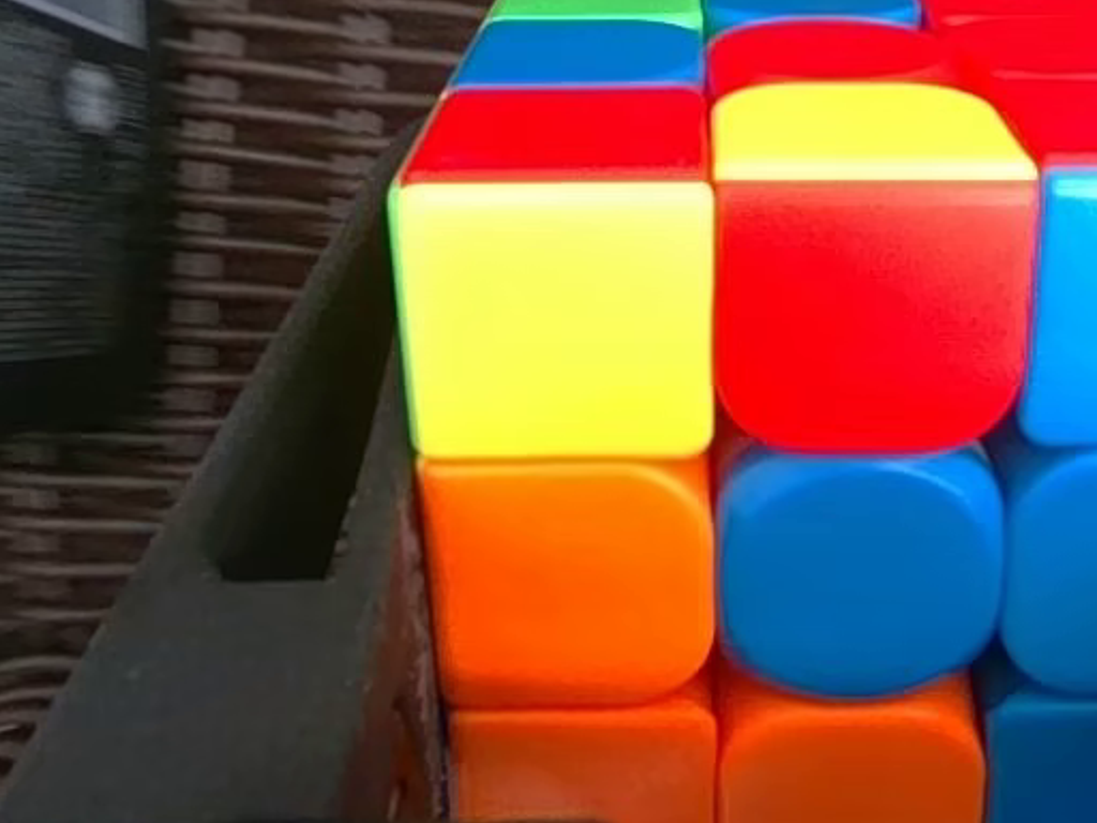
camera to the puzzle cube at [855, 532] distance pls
I'd say 9.4cm.
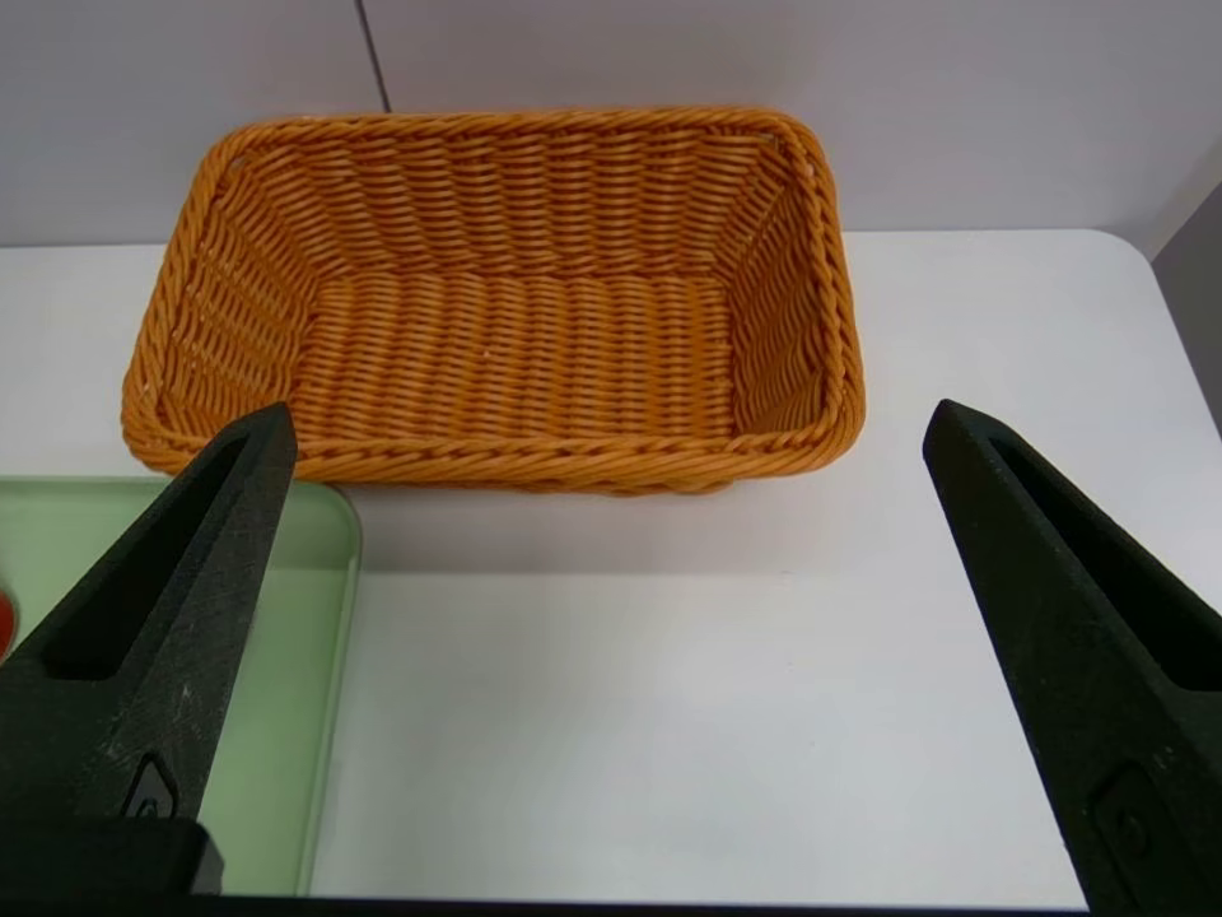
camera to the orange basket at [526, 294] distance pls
I'd say 44.6cm.
